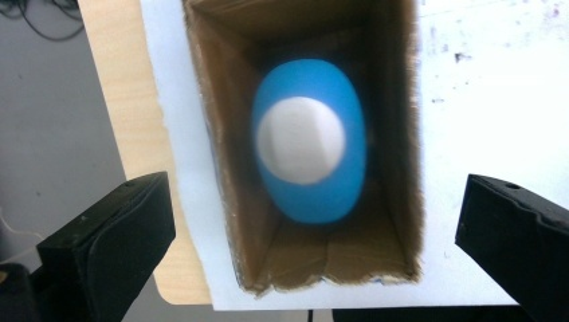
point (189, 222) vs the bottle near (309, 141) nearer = the bottle near (309, 141)
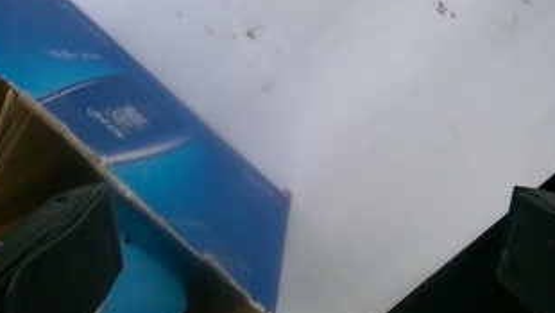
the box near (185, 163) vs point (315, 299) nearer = the box near (185, 163)
